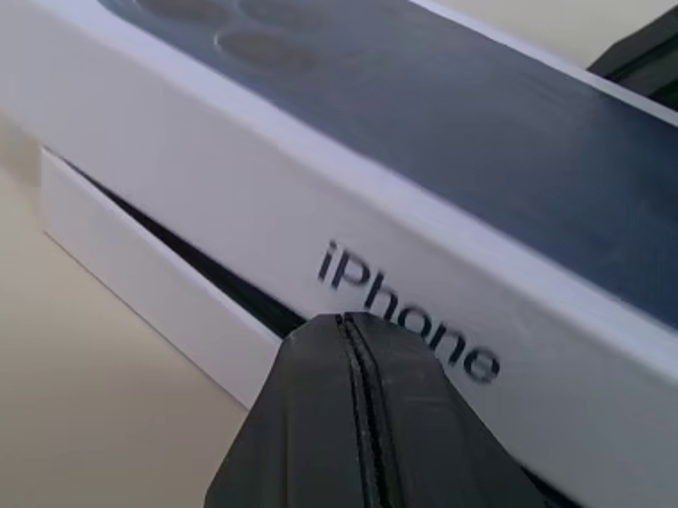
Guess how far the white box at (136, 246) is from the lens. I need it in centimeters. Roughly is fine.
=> approx. 12 centimeters
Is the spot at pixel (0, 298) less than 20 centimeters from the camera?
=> yes
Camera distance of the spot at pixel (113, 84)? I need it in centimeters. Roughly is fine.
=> approx. 11 centimeters
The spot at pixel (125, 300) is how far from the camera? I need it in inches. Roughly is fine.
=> approx. 5 inches
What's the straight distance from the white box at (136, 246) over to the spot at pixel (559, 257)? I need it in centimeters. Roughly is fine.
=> approx. 7 centimeters
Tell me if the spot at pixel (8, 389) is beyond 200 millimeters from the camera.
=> no
